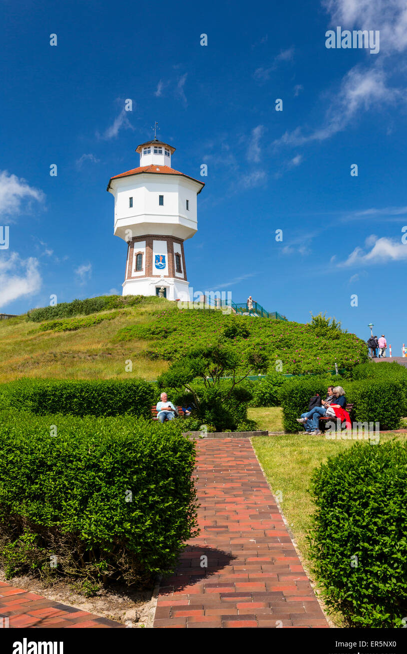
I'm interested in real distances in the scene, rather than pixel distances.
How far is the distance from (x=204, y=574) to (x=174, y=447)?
1375mm

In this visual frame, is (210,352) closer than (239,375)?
Yes

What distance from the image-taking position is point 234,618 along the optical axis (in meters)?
3.83

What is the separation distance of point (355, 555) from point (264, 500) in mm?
3593

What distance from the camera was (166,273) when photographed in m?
47.5

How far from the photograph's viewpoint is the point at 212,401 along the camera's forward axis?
1418 cm

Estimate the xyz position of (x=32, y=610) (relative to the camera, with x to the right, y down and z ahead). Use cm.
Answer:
(-148, 245, 410)

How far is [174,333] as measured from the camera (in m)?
33.8

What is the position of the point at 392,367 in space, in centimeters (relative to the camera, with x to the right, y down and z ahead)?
(768, 166, 1913)

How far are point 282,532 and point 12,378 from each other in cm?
2169

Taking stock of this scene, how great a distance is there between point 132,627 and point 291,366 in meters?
22.5

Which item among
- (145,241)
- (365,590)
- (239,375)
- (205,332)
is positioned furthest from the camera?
(145,241)

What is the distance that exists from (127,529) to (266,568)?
1.64 m

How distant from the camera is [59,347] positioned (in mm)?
33749

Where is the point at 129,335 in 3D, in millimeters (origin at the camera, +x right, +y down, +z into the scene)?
(-5389, 633, 34140)

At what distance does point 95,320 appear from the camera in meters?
40.5

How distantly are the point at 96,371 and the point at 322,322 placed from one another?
19.1m

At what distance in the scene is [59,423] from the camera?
5353 millimetres

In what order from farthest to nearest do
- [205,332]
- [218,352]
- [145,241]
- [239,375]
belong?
[145,241], [205,332], [239,375], [218,352]

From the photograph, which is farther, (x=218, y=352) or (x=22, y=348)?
(x=22, y=348)

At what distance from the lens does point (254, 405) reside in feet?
61.1

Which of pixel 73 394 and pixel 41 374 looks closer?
pixel 73 394

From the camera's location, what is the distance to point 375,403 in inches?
496
